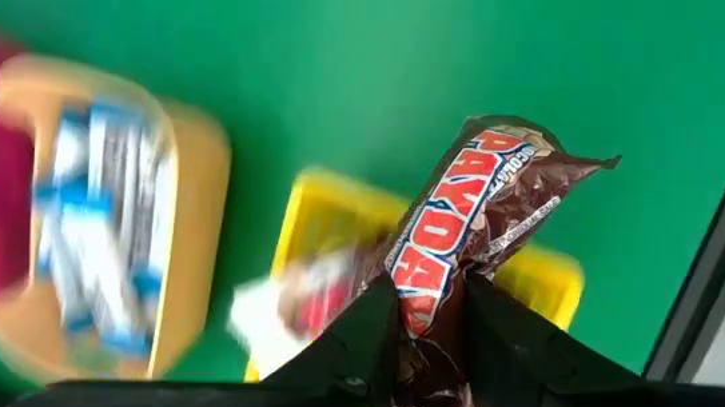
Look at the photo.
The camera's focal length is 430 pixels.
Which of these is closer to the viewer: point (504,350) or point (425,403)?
I'd say point (504,350).
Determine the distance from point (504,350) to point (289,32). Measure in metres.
Straight line: 0.20 meters.
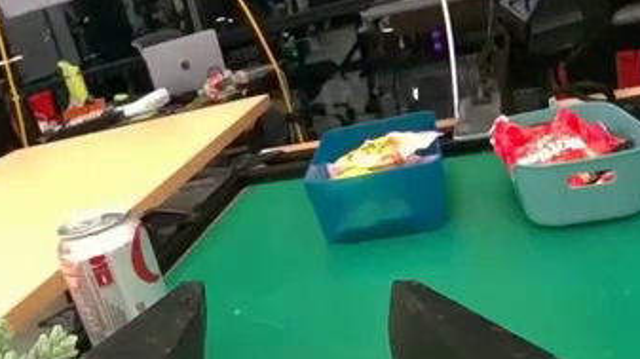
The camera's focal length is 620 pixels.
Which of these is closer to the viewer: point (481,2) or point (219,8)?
I'd say point (481,2).
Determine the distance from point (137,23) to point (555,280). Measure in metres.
Straight line: 2.76 meters.
